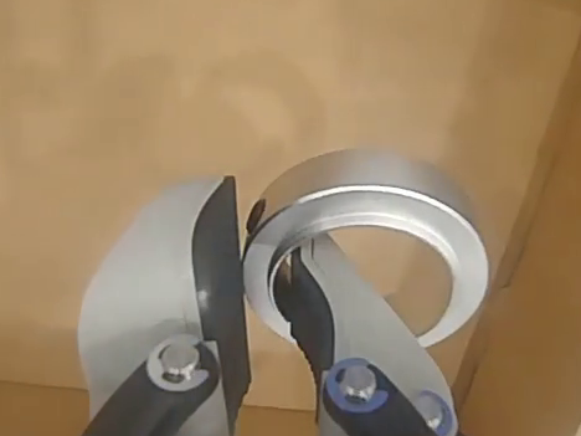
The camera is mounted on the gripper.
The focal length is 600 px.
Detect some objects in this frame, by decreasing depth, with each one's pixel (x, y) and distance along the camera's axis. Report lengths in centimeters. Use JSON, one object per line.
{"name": "metal bolt", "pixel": [178, 358], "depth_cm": 9.4}
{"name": "metal bolt", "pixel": [356, 381], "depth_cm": 9.3}

